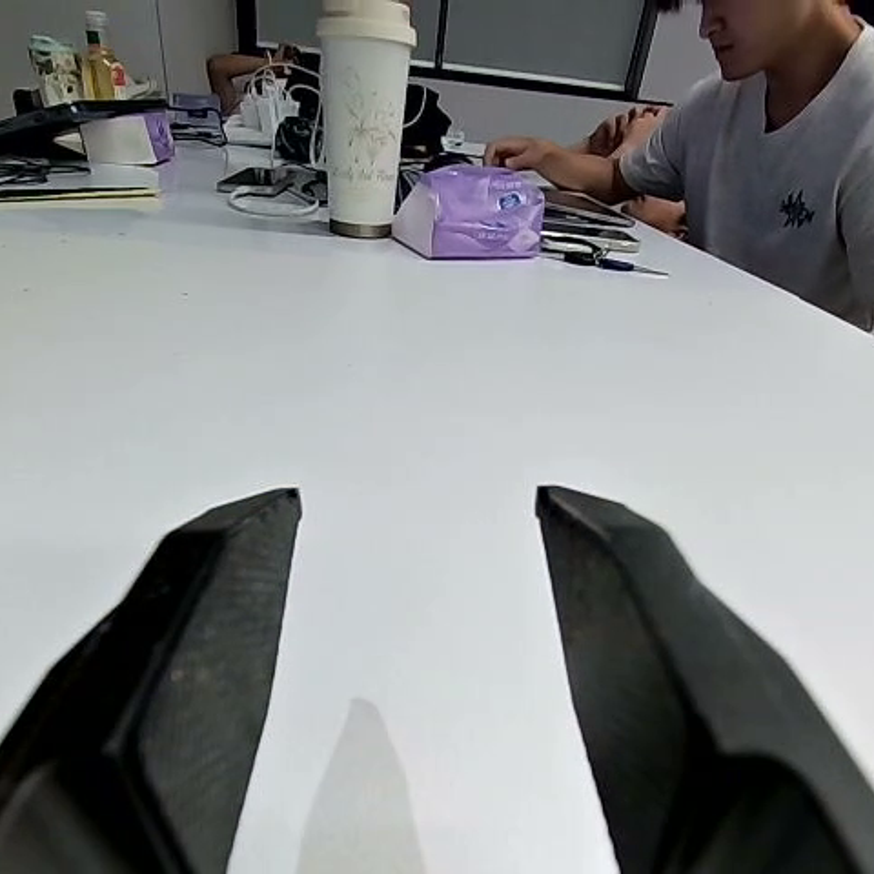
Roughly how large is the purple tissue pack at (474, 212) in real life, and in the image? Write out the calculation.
Physical size ≈ 13.2 cm
Edge pixels: (399, 212), (543, 212)
Size in the image = 543 - 399 = 144 px
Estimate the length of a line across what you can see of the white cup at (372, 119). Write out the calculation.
Physical size ≈ 7.1 cm
Edge pixels: (323, 119), (403, 119)
Size in the image = 403 - 323 = 80 px
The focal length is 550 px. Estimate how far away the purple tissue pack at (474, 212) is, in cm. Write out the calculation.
Depth = focal length · physical size / size in the image = 550 · 13.2 / 144 = 50.4 cm
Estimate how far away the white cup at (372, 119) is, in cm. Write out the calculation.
Depth = focal length · physical size / size in the image = 550 · 7.1 / 80 = 48.8 cm
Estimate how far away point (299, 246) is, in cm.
48.1
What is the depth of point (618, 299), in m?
0.451
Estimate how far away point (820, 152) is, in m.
0.691
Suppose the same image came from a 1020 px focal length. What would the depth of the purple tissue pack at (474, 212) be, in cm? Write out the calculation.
Depth = focal length · physical size / size in the image = 1020 · 13.2 / 144 = 93.5 cm
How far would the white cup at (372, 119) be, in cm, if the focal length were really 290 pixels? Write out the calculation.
Depth = focal length · physical size / size in the image = 290 · 7.1 / 80 = 25.7 cm
